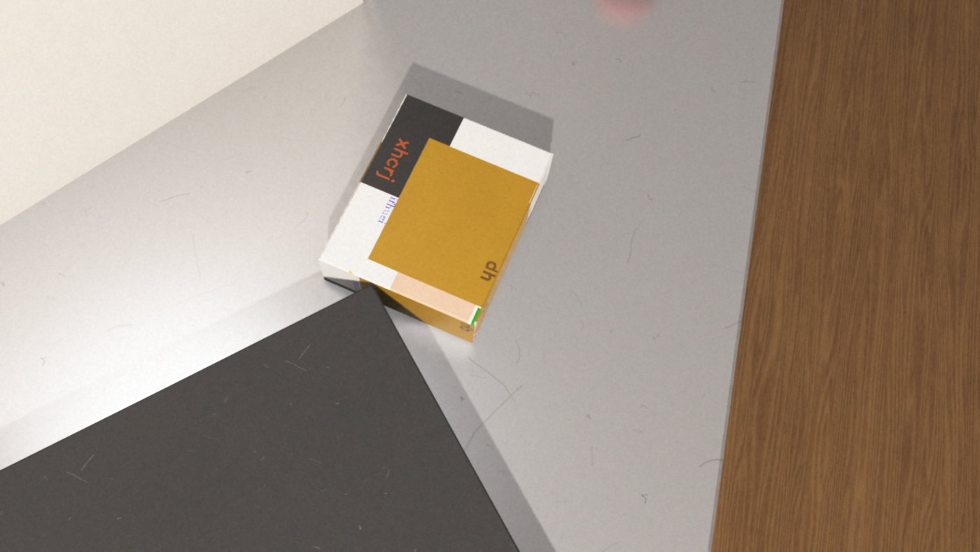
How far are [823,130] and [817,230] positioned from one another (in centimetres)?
17.6

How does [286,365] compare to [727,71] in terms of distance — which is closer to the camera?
[286,365]

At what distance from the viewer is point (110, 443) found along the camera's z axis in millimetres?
398

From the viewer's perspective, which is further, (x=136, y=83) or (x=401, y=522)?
(x=136, y=83)

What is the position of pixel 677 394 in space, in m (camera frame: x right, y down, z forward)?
(0.085, 0.054, 0.448)

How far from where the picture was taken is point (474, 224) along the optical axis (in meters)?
0.441

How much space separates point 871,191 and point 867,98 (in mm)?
168

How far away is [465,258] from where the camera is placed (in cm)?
43.5

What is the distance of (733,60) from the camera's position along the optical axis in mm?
511

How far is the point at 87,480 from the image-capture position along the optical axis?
393mm

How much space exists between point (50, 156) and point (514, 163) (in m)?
0.208

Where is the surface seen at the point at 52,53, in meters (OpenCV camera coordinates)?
(-0.174, -0.088, 0.393)

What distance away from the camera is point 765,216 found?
1.521 meters

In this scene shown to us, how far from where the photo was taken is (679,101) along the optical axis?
0.501 metres

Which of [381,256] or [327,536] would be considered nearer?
[327,536]

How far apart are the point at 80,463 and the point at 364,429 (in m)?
0.113

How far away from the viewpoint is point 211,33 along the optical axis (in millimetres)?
448

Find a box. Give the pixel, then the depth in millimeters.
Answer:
(437,217), 441 millimeters
